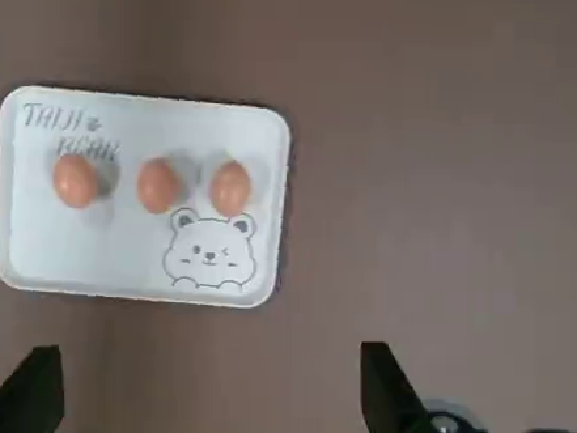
Query: Tell the distance of the fingers tips to the eggs @ <158, 185>. (in cm) Tell me briefly.
Result: Distance from the claw tips to the eggs @ <158, 185> is estimated at 37.9 cm.
